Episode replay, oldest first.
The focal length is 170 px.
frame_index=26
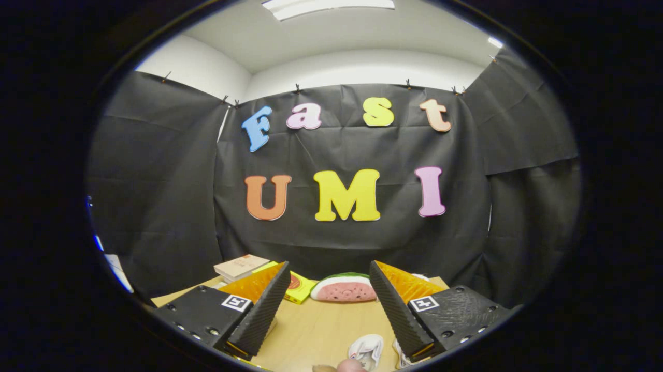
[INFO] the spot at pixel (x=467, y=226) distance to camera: 74.1cm
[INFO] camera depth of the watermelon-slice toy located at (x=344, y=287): 53.6cm
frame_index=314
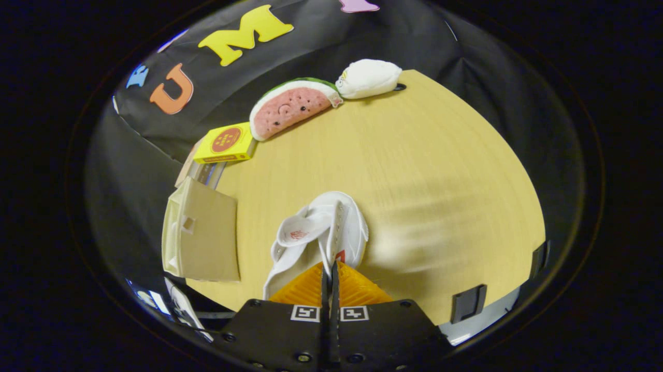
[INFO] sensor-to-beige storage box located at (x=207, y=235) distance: 28.4cm
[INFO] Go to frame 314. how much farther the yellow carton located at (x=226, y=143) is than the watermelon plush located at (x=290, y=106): 8.9cm
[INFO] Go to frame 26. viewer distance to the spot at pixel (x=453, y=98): 80.4cm
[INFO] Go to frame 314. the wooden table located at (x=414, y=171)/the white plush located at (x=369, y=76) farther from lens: the white plush
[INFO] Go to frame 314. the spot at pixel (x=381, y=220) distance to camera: 25.9cm
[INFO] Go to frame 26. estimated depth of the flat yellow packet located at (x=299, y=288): 58.5cm
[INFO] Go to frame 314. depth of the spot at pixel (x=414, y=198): 25.5cm
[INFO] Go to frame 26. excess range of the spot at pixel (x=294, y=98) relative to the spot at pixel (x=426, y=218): 24.3cm
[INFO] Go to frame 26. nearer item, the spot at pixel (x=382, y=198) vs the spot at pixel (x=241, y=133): the spot at pixel (x=382, y=198)
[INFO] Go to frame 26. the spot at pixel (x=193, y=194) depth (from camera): 81.9cm
